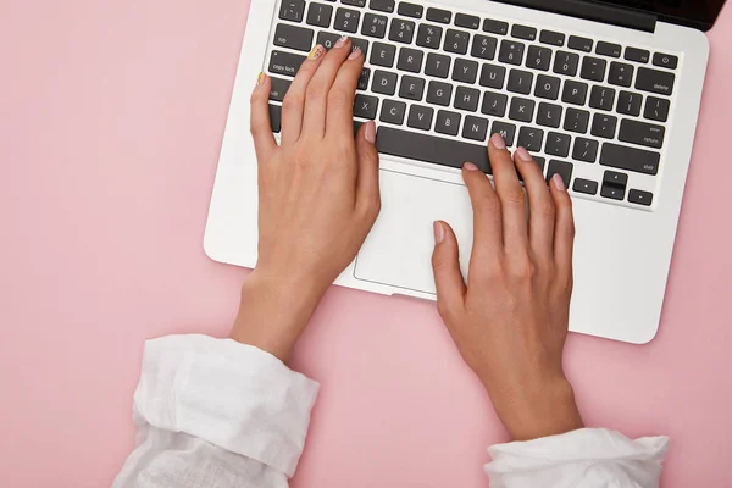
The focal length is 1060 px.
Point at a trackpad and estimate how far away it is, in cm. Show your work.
Position in the image: (412, 231)
Edge pixels: (378, 282), (445, 183)
Apparent size = √((445 - 378)² + (282 - 183)²) = 120 px
Physical size ≈ 8.5 cm
Distance from the camera = focal length · physical size / apparent size = 1060 · 8.5 / 120 = 75.1 cm
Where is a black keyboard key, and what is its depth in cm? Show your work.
Position in the image: (431, 149)
Edge pixels: (376, 138), (487, 159)
Apparent size = √((487 - 376)² + (159 - 138)²) = 113 px
Physical size ≈ 7.9 cm
Distance from the camera = focal length · physical size / apparent size = 1060 · 7.9 / 113 = 74.1 cm
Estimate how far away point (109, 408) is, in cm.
78.8
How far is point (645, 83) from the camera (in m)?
0.751
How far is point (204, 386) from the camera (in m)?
0.734
